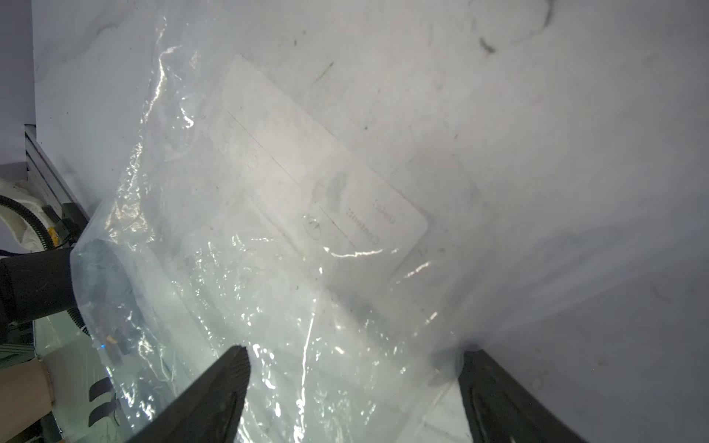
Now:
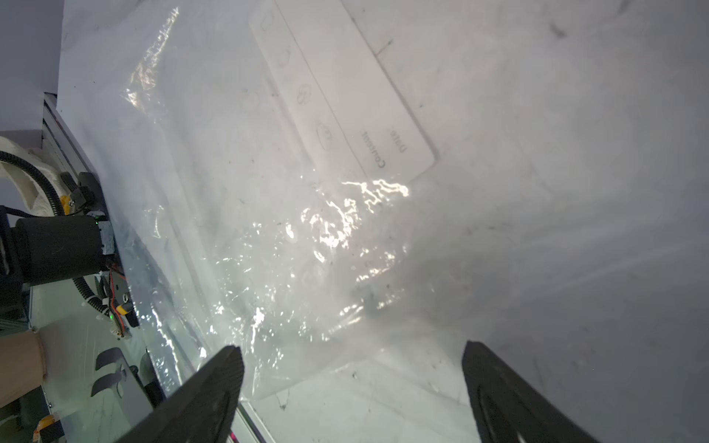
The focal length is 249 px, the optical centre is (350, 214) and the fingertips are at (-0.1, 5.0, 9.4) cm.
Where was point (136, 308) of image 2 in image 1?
[126, 336]
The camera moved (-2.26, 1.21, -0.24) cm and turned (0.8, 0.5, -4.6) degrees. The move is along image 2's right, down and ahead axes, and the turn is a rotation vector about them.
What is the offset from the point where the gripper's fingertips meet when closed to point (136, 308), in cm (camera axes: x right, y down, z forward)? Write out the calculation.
Match in image 1: (126, 336)
Lens distortion: small
Without the rotation = (126, 336) rotated by (-0.8, -0.5, 4.6) degrees = (111, 323)
Shift in x = 111 - 136 = -25 px
Pixels from centre = 111 - 350 = -239 px
Depth = (focal length · move right - pixels from centre · move ahead) / shift = (249 · (-2.26) - (-239) · (-0.24)) / (-25) = (-562.74 - 57.36) / (-25) = -620.1 / (-25) = 24.8 cm
Right of the camera ≈ -21.3 cm
Down from the camera ≈ 8.8 cm
Offset = (right, down, depth) - fingertips = (-21.3, 8.8, 24.8) - (-0.1, 5.0, 9.4) = (-21.2, 3.8, 15.4) cm
Between the fingers? no
